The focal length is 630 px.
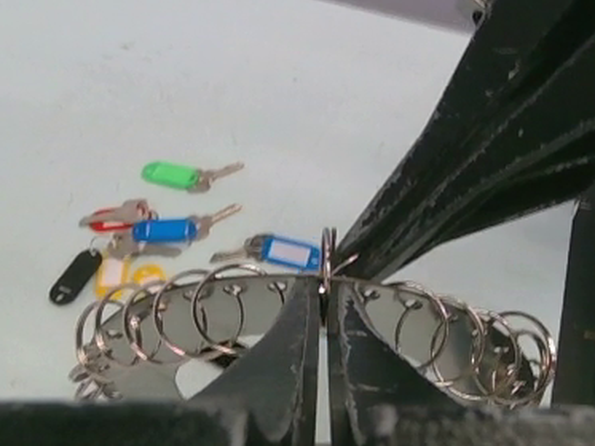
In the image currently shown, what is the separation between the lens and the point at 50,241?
486mm

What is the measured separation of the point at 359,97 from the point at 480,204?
454mm

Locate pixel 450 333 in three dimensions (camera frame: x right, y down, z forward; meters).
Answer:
(0.041, 0.029, 0.164)

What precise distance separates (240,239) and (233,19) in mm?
308

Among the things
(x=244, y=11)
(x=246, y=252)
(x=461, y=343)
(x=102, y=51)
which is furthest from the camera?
(x=244, y=11)

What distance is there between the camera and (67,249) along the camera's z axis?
1.581ft

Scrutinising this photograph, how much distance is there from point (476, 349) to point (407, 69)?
517 mm

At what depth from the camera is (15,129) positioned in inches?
22.26

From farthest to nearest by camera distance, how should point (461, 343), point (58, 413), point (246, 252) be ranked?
1. point (246, 252)
2. point (461, 343)
3. point (58, 413)

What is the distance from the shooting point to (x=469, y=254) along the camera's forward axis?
0.487 metres

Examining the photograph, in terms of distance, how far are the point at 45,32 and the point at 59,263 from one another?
31.0 centimetres

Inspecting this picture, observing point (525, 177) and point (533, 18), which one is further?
point (525, 177)

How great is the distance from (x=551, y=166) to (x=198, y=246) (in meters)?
0.359

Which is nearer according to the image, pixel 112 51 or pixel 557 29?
pixel 557 29

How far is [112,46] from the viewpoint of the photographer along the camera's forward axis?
0.649 m

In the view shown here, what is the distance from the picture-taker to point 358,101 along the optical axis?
1.972ft

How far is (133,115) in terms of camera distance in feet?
1.908

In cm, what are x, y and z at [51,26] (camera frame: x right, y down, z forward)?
(-25.9, -20.9, 66.9)

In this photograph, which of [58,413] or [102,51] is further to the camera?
[102,51]

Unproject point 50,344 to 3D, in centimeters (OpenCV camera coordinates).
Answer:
(-16.7, 8.3, 43.0)

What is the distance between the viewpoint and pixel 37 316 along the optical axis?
44.4cm

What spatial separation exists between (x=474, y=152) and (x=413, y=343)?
57 millimetres

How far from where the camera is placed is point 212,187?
1.722ft
